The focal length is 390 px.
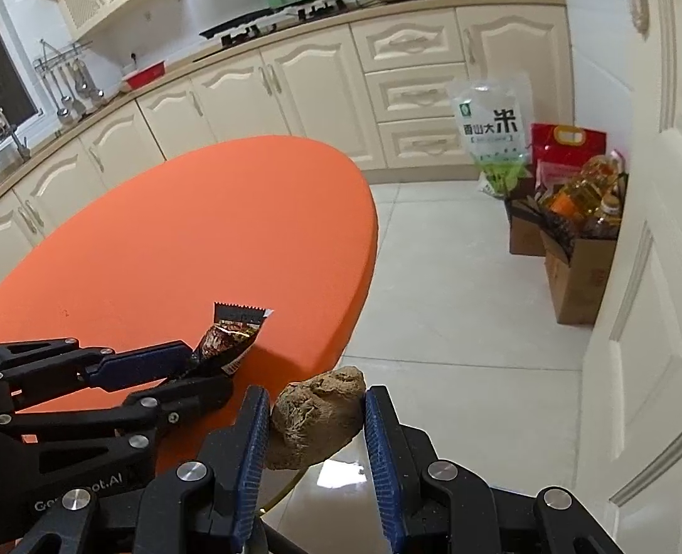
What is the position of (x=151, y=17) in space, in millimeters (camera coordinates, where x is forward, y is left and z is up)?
(1819, 1137, 1650)

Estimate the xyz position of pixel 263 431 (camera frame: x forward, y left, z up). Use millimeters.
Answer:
(102, 21, -43)

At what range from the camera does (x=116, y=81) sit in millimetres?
2041

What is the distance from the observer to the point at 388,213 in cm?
154.0

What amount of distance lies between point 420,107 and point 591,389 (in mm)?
1178

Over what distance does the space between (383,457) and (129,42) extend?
2.832 meters

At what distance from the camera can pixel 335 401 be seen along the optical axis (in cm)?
11.1

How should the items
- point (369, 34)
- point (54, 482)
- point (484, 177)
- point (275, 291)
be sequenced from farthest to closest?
point (484, 177)
point (369, 34)
point (275, 291)
point (54, 482)

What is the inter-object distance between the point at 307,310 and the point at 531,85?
1422 mm

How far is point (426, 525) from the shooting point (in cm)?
6.4

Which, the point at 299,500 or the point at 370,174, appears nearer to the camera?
the point at 299,500

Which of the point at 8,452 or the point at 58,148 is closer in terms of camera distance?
the point at 8,452

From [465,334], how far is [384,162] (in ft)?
3.007

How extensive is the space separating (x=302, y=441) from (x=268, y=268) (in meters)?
0.151

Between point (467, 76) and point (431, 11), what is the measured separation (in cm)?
28.0

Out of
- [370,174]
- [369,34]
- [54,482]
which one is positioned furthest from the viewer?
[370,174]

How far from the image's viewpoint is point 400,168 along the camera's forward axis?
1645 mm

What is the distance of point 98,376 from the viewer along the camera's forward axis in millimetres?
142

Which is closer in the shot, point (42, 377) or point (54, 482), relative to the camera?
point (54, 482)

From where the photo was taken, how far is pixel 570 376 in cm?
83.3

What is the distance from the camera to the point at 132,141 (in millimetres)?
1719

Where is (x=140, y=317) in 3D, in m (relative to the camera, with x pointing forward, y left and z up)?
(0.245, 0.140, -0.027)

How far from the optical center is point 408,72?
132.8cm
